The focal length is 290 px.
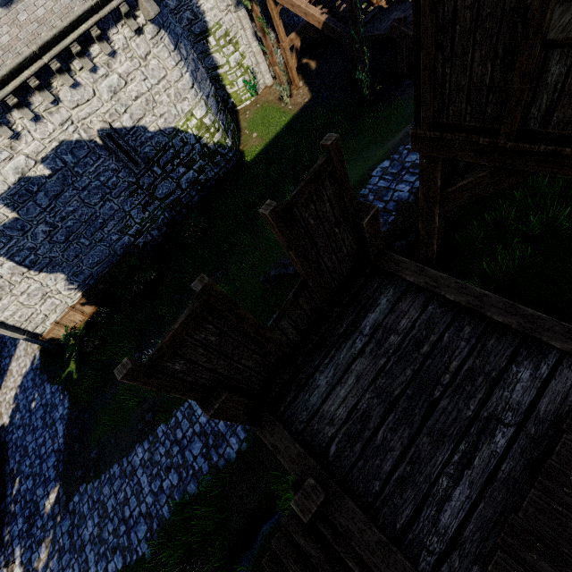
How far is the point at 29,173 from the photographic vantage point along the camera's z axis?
453 inches

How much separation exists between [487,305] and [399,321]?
1070mm

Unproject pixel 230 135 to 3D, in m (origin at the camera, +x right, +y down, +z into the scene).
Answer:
(-3.36, -9.06, 17.20)

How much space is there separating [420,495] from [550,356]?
211 cm

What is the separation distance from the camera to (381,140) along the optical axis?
11602 mm

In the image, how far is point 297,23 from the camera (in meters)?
20.7

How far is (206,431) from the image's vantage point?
8.40 m

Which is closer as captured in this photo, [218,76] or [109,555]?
[109,555]

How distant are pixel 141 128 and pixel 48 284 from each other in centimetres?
864

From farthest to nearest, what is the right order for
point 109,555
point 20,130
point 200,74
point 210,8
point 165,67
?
point 210,8 → point 200,74 → point 165,67 → point 20,130 → point 109,555

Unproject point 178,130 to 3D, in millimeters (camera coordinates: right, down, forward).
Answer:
(-5493, -7954, 14586)

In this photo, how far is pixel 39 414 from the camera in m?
13.2

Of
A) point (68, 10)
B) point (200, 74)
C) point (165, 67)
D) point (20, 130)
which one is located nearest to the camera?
point (68, 10)

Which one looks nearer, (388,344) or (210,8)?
(388,344)

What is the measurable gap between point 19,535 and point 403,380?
50.2ft

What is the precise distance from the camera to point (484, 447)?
119 inches

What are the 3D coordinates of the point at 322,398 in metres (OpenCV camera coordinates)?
(0.49, 1.53, 3.90)

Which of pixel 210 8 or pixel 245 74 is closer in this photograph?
pixel 210 8

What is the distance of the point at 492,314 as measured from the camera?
139 inches

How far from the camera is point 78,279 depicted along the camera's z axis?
14.4m

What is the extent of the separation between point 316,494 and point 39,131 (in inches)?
602

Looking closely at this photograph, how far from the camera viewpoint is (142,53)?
40.3 feet

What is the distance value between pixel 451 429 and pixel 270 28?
83.1ft
